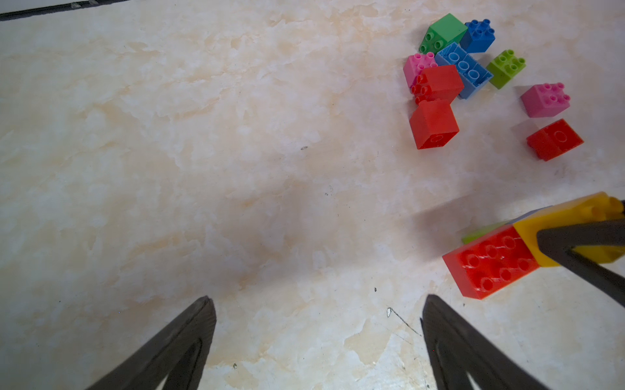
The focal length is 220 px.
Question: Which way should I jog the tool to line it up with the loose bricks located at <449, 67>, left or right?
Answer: Right!

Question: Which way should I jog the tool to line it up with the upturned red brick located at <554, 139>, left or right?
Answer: Right!

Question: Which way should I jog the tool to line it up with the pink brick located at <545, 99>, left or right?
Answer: Right!

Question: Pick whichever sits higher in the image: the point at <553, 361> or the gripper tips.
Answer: In the image, the gripper tips appear higher than the point at <553, 361>.

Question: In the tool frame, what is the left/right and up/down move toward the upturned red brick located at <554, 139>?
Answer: Move 26.2 centimetres to the right and 2.3 centimetres up.

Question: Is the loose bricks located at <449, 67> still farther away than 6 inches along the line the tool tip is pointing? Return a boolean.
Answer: true

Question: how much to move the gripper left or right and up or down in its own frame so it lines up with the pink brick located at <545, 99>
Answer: To line the gripper up with the pink brick located at <545, 99> in its own frame, it should move 27.2 centimetres to the right and 5.8 centimetres up.

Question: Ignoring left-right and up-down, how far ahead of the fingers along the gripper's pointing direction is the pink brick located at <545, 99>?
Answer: Estimated 21.0 centimetres.

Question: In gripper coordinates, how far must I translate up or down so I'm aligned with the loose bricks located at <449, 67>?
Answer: The TCP, moving up or down in the gripper's frame to center on the loose bricks located at <449, 67>, needs to go 8.9 centimetres up.

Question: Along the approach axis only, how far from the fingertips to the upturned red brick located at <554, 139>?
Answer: I'd say 17.2 centimetres.

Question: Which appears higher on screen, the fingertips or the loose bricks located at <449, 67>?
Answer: The loose bricks located at <449, 67> is higher in the image.

